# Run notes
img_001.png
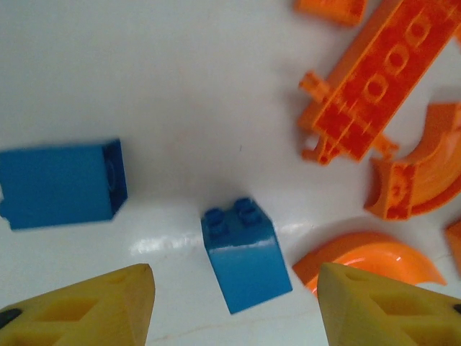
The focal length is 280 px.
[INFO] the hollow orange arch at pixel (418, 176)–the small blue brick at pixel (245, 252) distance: 107 mm.
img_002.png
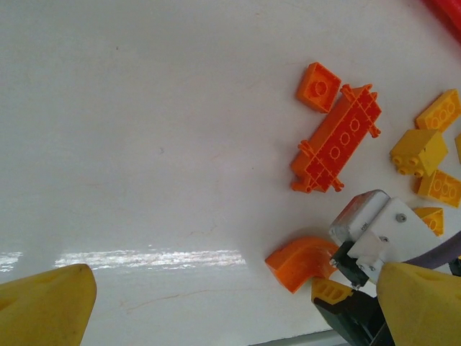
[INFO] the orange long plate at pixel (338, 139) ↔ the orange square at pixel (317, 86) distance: 49 mm.
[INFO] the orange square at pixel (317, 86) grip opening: 35 mm.
